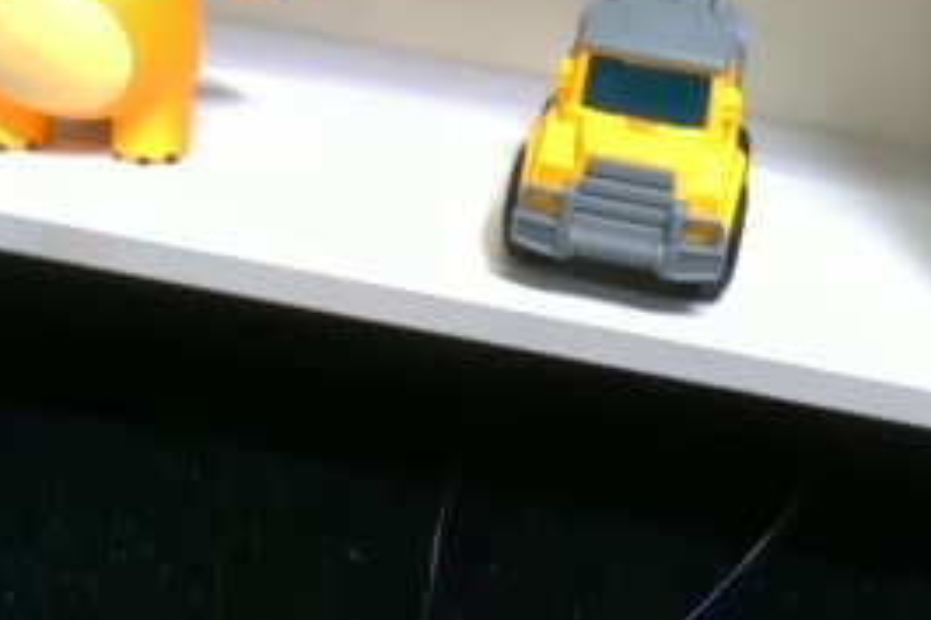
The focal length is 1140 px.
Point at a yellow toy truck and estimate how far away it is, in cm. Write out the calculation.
Location: (628, 183)
Opposite edges: (548, 103), (747, 146)
Size in pixels = sqrt((747 - 548)^2 + (146 - 103)^2) = 204 px
Physical size: about 5.2 cm
Depth = focal length * physical size / size in pixels = 1140 * 5.2 / 204 = 29.1 cm
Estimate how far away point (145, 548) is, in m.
0.34
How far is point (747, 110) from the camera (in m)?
0.45
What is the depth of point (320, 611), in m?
0.33
